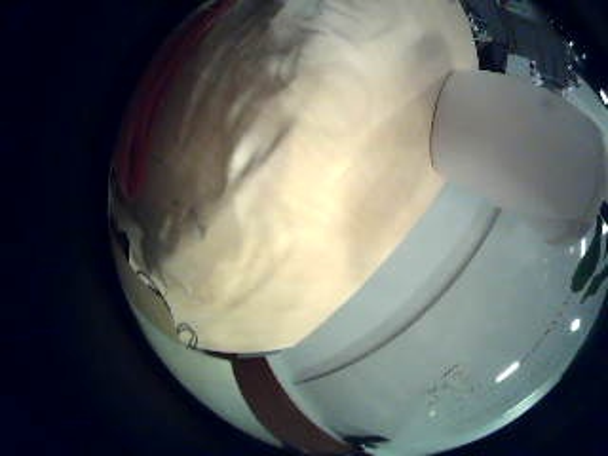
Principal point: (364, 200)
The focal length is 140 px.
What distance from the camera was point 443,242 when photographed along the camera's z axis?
57.6cm

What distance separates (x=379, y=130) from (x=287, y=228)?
10.5 centimetres

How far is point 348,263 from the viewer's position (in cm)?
17.8

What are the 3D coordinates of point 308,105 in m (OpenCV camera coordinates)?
(-0.032, -0.054, 0.068)

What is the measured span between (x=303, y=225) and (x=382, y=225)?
0.345 feet

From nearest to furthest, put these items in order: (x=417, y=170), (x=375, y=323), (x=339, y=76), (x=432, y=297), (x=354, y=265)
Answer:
(x=339, y=76)
(x=417, y=170)
(x=354, y=265)
(x=432, y=297)
(x=375, y=323)

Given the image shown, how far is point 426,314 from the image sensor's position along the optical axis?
48.5 cm

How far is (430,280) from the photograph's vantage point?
0.545m

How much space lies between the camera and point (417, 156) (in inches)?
6.09

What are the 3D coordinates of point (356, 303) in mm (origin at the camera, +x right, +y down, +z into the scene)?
(-46, 541, 654)

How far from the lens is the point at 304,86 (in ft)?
0.199

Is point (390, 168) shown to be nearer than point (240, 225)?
No

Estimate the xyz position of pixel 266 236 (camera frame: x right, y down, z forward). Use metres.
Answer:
(-0.072, 0.026, 0.090)

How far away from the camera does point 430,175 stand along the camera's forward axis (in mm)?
199

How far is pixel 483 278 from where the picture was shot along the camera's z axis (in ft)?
1.417

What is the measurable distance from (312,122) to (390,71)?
2.84 inches

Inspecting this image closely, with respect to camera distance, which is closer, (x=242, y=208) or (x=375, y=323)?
(x=242, y=208)

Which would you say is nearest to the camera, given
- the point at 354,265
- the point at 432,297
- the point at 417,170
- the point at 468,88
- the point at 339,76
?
the point at 339,76

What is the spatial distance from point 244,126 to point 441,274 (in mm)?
717

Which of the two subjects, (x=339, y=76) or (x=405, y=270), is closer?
(x=339, y=76)

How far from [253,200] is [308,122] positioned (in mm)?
58

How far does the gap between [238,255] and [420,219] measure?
27.12 inches

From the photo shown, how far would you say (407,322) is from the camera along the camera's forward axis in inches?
20.21
